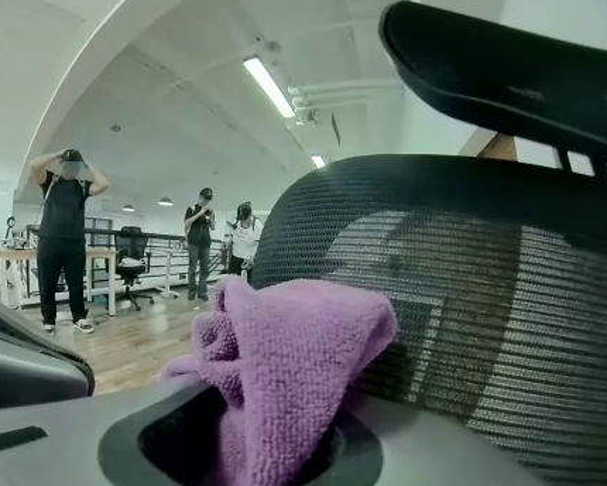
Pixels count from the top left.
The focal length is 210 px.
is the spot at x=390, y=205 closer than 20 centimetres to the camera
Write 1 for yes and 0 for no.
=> 1
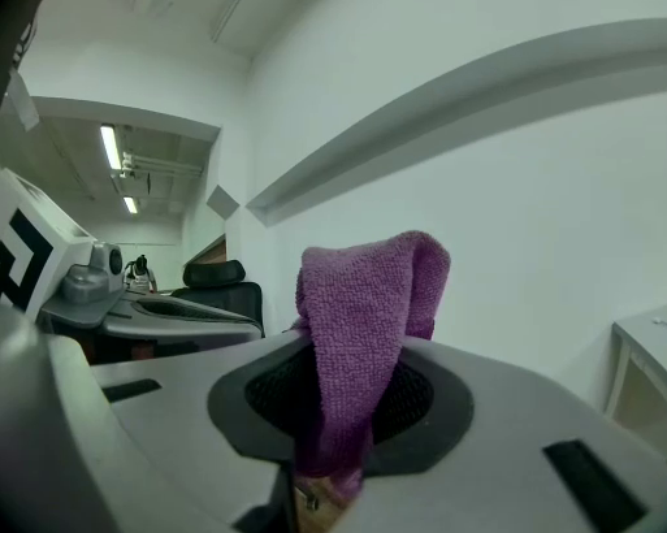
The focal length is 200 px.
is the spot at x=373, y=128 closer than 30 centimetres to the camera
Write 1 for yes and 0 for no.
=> 0
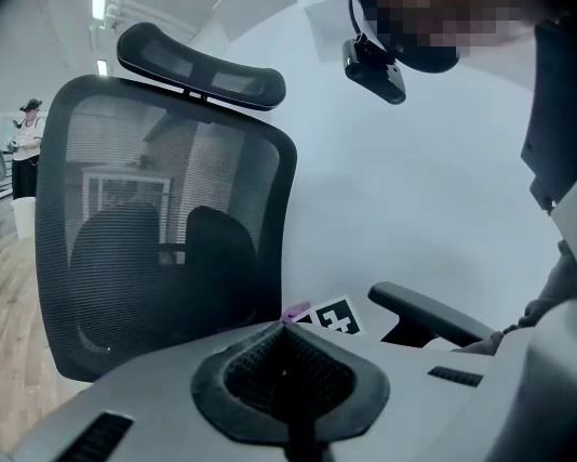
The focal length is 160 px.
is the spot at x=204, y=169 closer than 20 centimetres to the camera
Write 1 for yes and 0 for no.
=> 0
